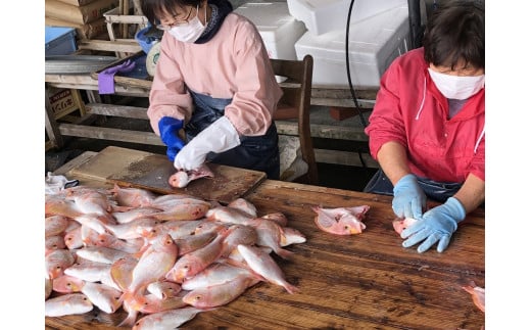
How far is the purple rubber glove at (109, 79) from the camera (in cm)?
495.3
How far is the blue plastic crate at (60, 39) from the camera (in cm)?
592.6
